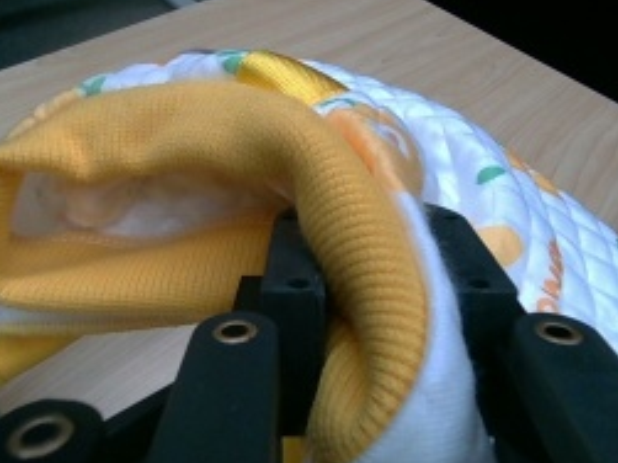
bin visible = No
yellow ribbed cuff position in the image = (198, 153)
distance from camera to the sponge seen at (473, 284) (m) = Sponge not found
